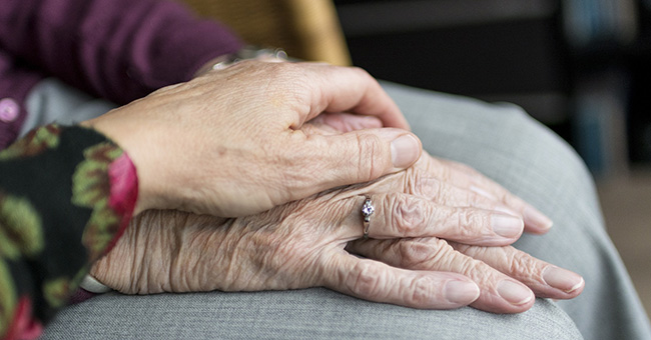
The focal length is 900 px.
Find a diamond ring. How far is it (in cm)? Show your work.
Location: (367, 215)
Opposite edges: (365, 239), (368, 196)
Apparent size = sqrt((368 - 365)^2 + (239 - 196)^2) = 43 px
Real size ≈ 1.8 cm
Distance = focal length * real size / apparent size = 900 * 1.8 / 43 = 37.7 cm
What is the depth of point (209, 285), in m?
0.372
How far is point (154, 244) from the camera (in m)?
0.381
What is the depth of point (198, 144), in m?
0.353
